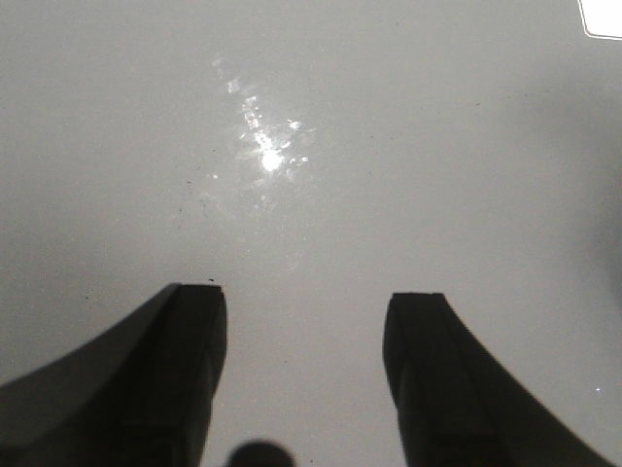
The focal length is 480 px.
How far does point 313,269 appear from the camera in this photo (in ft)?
0.988

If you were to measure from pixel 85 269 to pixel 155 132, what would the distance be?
0.104m

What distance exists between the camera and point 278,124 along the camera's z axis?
1.125 ft

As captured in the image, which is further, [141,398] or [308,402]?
[308,402]

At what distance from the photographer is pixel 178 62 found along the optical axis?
1.185 ft

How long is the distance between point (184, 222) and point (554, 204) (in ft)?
0.817

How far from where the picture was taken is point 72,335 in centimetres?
27.8

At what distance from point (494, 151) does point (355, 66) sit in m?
0.121

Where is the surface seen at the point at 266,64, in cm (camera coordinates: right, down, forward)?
(-3.4, -11.2, 36.4)

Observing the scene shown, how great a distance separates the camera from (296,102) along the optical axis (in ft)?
1.152

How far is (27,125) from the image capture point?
1.094 ft

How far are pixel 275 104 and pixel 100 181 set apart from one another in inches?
5.18

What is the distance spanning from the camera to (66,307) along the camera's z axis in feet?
0.932

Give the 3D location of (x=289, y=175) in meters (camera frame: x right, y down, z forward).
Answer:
(-0.016, -0.025, 0.326)

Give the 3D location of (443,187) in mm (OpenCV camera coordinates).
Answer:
(91, -17, 329)

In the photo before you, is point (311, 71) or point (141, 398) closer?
point (141, 398)

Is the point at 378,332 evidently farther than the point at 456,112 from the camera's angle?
No

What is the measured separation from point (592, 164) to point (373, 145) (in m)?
0.156

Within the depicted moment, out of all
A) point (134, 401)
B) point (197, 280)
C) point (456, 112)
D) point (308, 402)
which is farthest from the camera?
point (456, 112)

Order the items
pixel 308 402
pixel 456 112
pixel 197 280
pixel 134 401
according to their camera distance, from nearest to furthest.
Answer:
pixel 134 401
pixel 308 402
pixel 197 280
pixel 456 112

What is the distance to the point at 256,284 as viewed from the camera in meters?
0.295

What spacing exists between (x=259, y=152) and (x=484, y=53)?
0.647 feet

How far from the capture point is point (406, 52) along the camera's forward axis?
0.376 metres
